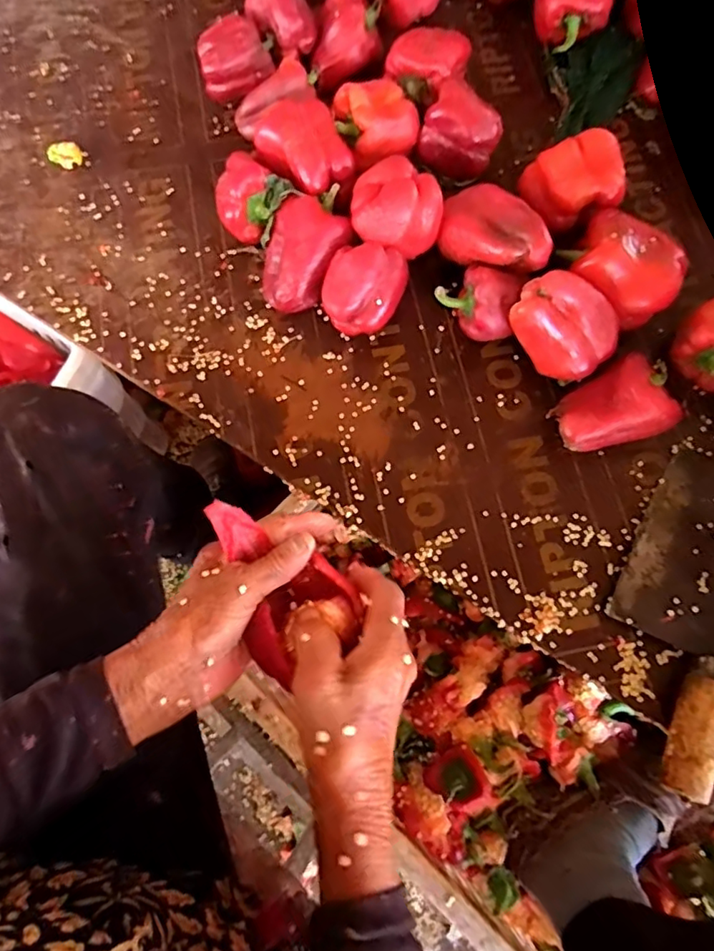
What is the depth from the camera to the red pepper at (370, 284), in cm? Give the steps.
Opposite edges: (366, 242), (366, 335)
Actual size across the line of sight ≈ 8.0 cm
Apparent size = 335 - 242 = 93 px
Focal length ≈ 560 px
Distance = focal length · actual size / apparent size = 560 · 8.0 / 93 = 48.2 cm
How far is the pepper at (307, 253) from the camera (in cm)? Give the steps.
Opposite edges: (323, 207), (271, 307)
Actual size across the line of sight ≈ 10.0 cm
Apparent size = √((323 - 271)² + (307 - 207)²) = 113 px
Distance = focal length · actual size / apparent size = 560 · 10.0 / 113 = 49.6 cm
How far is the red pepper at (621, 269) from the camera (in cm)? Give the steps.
Opposite edges: (591, 218), (668, 307)
Actual size across the line of sight ≈ 10.0 cm
Apparent size = √((668 - 591)² + (307 - 218)²) = 118 px
Distance = focal length · actual size / apparent size = 560 · 10.0 / 118 = 47.5 cm
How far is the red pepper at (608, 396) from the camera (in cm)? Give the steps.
Opposite edges: (558, 429), (666, 376)
Actual size across the line of sight ≈ 9.7 cm
Apparent size = √((666 - 558)² + (429 - 376)²) = 120 px
Distance = focal length · actual size / apparent size = 560 · 9.7 / 120 = 45.3 cm
